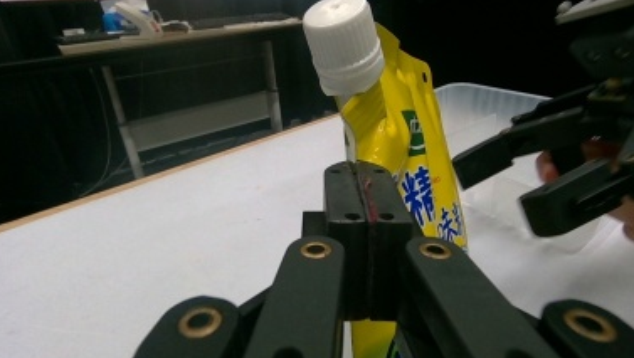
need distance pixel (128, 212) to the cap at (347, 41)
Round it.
41 cm
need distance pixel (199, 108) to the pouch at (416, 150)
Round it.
174 cm
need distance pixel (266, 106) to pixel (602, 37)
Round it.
179 cm
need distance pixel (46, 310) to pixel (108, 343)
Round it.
8 cm
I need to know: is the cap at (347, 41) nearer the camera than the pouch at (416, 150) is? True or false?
true
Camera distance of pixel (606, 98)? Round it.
21 cm
